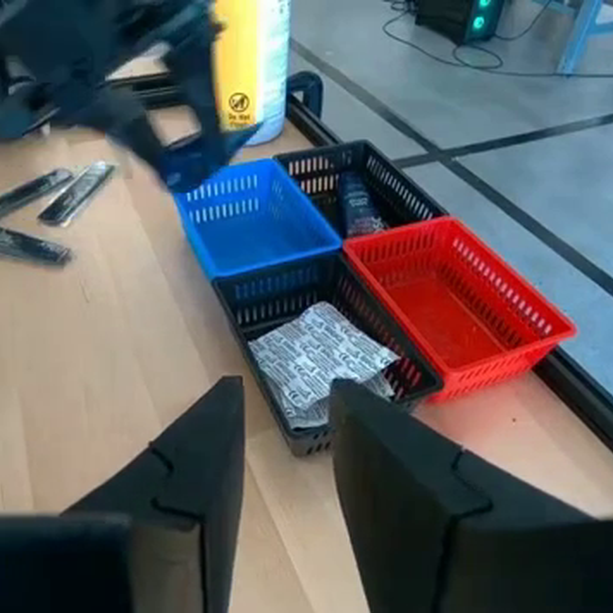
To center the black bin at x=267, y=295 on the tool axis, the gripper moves 1.2 centimetres to the right and 9.7 centimetres down.
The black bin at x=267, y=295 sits 35.4 centimetres from the gripper's fingertips.
